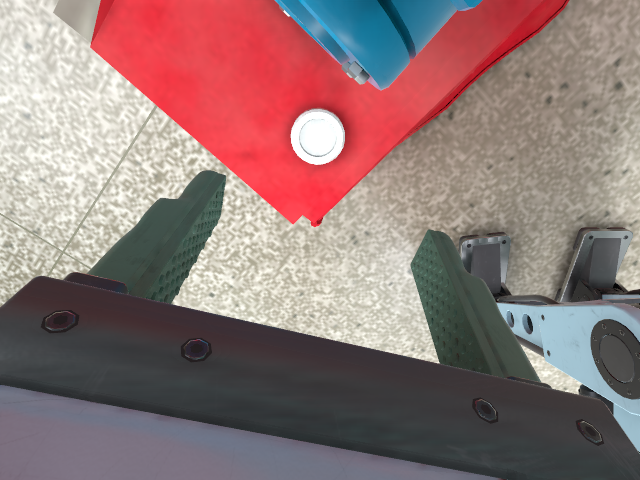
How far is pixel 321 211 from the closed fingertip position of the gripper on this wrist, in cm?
21.7

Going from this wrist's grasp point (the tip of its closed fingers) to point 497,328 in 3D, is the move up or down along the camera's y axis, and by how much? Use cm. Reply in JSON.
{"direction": "down", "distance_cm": 3.3}

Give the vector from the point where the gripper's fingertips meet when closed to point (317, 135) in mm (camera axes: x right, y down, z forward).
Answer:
(-4, -86, 171)

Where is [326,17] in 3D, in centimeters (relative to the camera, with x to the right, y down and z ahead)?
(0.2, -8.4, 13.7)

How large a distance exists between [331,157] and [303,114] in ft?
0.147

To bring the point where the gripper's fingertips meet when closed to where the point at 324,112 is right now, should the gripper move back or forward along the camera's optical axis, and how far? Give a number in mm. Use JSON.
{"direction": "forward", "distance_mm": 161}

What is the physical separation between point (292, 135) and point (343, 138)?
0.150 ft

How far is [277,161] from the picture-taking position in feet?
1.127

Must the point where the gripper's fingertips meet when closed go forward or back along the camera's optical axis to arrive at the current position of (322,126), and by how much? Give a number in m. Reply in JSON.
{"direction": "forward", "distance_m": 0.168}

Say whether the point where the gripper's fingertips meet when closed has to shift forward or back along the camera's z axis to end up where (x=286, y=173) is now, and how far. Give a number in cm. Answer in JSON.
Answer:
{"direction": "forward", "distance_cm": 19.6}

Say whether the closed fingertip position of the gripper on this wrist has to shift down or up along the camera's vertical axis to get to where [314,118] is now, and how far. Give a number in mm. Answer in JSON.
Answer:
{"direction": "up", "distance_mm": 99}

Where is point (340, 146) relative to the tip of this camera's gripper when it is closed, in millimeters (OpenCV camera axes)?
(17, -77, 173)

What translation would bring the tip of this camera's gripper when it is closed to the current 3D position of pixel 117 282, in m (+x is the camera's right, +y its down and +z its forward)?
(-0.045, 0.016, -0.076)

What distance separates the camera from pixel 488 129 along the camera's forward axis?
62.0 cm

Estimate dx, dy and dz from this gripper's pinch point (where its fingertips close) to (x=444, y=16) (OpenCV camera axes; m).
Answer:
(0.056, -0.097, 0.016)

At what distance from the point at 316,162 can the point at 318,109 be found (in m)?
0.046

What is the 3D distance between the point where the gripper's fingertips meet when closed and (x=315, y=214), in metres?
0.218

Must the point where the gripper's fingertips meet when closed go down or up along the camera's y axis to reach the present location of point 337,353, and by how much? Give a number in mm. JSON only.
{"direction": "down", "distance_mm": 28}

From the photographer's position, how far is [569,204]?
2.233ft

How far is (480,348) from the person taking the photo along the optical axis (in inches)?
3.84
